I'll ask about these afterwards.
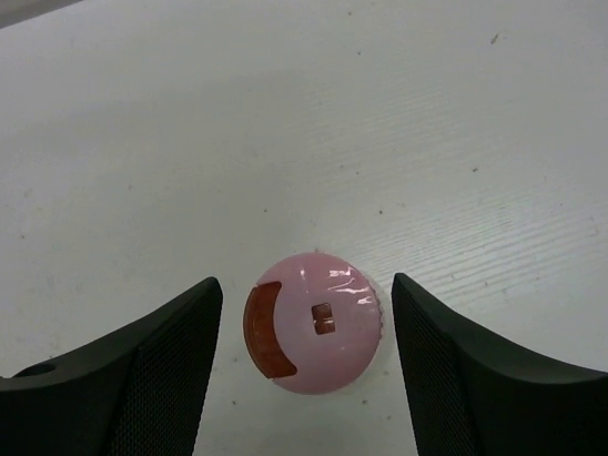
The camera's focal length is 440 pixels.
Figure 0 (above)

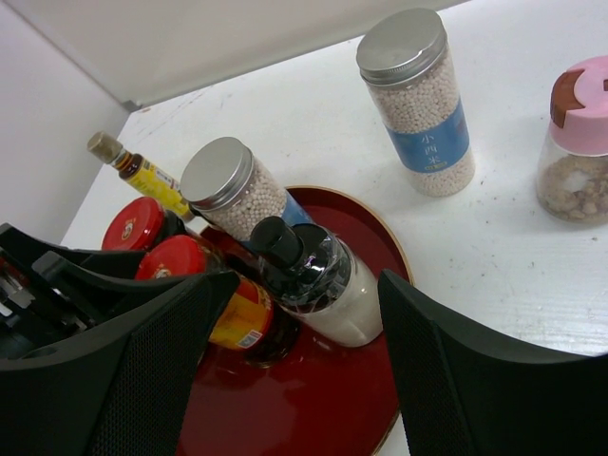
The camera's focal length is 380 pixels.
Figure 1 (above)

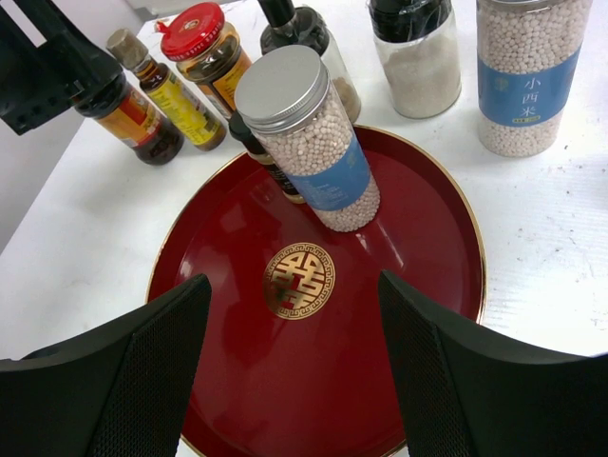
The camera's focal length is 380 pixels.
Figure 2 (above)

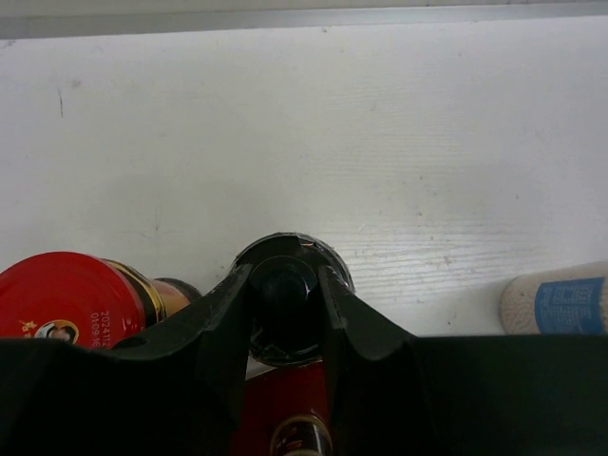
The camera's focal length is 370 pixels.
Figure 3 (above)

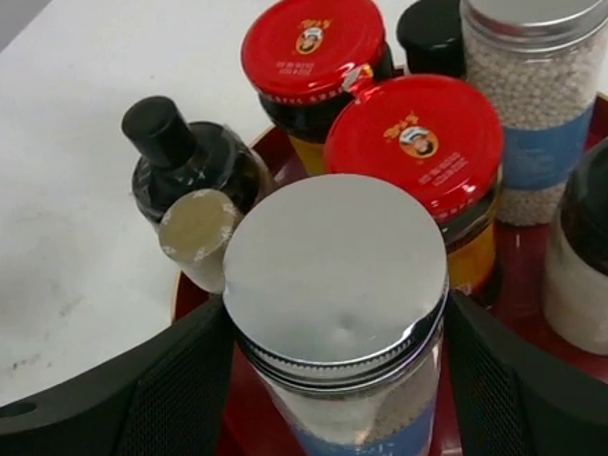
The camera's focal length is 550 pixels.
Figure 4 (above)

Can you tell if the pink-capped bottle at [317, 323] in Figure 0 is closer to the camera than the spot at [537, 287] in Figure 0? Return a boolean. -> true
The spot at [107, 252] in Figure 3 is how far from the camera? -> Approximately 275 millimetres.
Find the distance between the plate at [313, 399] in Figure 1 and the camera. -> Around 307 millimetres.
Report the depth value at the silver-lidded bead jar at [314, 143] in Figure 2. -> I'd estimate 230 millimetres.
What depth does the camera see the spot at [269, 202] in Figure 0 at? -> 270 millimetres.
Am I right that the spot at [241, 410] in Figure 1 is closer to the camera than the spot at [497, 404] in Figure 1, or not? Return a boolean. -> false
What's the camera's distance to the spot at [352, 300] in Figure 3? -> Its depth is about 102 millimetres.
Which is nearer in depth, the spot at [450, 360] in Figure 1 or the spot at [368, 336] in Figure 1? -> The spot at [450, 360] in Figure 1 is nearer the lens.
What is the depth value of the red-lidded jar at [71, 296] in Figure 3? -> Somewhere near 136 millimetres.
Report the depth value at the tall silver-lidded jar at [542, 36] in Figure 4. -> Looks like 191 millimetres.
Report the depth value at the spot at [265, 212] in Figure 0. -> Roughly 269 millimetres.
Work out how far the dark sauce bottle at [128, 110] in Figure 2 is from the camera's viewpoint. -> Somewhere near 412 millimetres.
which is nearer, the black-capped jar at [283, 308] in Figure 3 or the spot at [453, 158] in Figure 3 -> The black-capped jar at [283, 308] in Figure 3, I think.
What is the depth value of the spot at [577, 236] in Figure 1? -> 272 millimetres from the camera.
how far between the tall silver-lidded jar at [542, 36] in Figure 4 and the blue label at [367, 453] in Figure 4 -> Looks like 158 millimetres.
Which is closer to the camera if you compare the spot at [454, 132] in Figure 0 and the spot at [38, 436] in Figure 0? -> The spot at [38, 436] in Figure 0, it seems.
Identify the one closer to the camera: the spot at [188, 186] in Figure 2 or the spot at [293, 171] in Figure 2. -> The spot at [293, 171] in Figure 2, it seems.
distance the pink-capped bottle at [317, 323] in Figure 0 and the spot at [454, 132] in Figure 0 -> ~174 millimetres
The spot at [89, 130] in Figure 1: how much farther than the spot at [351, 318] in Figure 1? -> It's 536 millimetres deeper.
